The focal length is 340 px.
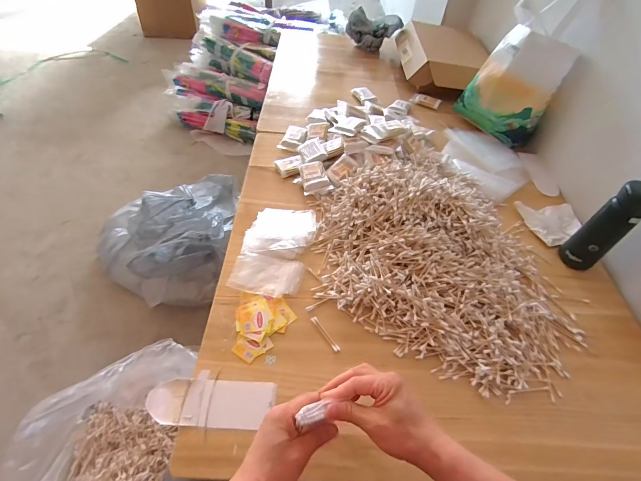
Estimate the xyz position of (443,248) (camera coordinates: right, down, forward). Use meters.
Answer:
(0.217, 0.013, 0.601)

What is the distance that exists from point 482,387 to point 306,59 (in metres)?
1.110

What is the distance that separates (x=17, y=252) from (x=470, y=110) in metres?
1.588

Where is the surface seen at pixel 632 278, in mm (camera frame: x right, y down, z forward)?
(516, 62, 567)

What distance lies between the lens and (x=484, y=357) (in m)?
0.531

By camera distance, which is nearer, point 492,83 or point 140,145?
point 492,83

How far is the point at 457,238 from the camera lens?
0.620 meters

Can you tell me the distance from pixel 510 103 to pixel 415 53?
367mm

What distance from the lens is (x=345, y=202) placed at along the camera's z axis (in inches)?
26.77

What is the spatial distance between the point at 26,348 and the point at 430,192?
1.305 m

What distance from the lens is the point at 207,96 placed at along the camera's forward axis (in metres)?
1.639

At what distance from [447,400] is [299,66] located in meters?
1.077

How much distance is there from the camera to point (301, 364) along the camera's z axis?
532 mm

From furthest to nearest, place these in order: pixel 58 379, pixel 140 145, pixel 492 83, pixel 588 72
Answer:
1. pixel 140 145
2. pixel 58 379
3. pixel 492 83
4. pixel 588 72

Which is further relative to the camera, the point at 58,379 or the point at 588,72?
the point at 58,379

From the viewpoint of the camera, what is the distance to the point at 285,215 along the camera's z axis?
69.2 centimetres

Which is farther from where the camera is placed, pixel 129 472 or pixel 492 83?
pixel 492 83

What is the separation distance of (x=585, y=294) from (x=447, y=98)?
61.4 centimetres

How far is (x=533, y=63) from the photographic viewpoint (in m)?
0.727

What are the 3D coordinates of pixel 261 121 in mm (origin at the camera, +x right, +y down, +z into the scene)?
(-161, -323, 917)

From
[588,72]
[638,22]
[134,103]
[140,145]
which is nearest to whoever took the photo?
[638,22]

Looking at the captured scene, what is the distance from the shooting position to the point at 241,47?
1554 mm

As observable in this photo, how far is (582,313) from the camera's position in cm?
57.2
